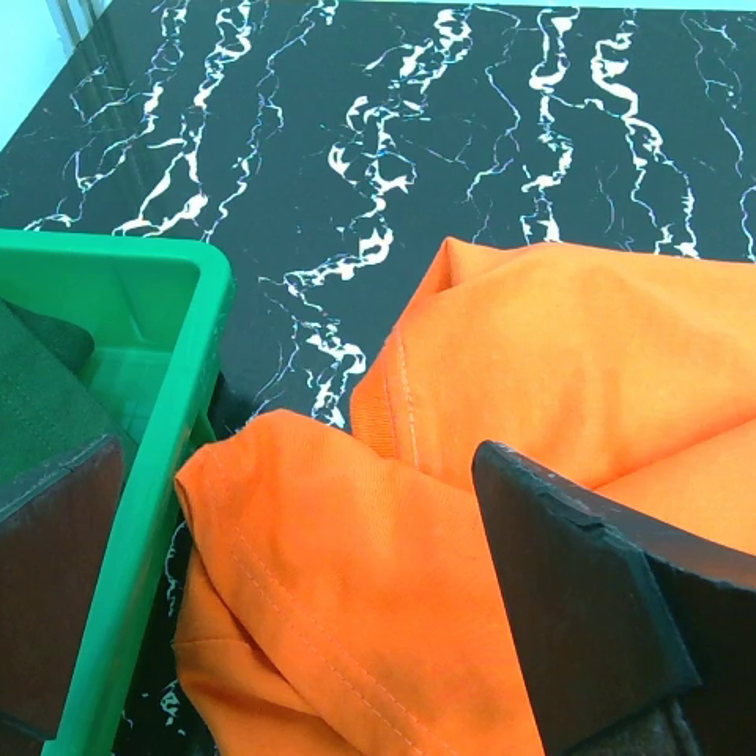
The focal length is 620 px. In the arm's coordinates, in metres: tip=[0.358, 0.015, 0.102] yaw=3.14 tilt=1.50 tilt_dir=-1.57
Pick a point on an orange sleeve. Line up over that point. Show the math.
Orange sleeve: at (318, 552)
Where the gripper would land: (312, 558)
Error right in the picture ≈ 0.002 m
Error up in the picture ≈ 0.002 m
Picture right, in the arm's axes = (cos(yaw), sin(yaw)) = (cos(3.14), sin(3.14)) = (-1.000, 0.002)
Picture up, in the arm's axes = (-sin(yaw), cos(yaw)) = (-0.002, -1.000)
Move = error right × picture right + error up × picture up = 0.002 × (-1.000, 0.002) + 0.002 × (-0.002, -1.000) = (-0.002, -0.002) m
New position = tip + move = (0.358, 0.015) + (-0.002, -0.002) = (0.356, 0.013) m
Length of the move = √((-0.002)² + (-0.002)²) = 0.003 m
Lined up before moving (within 0.02 m)? 0.003 < 0.02, so yes
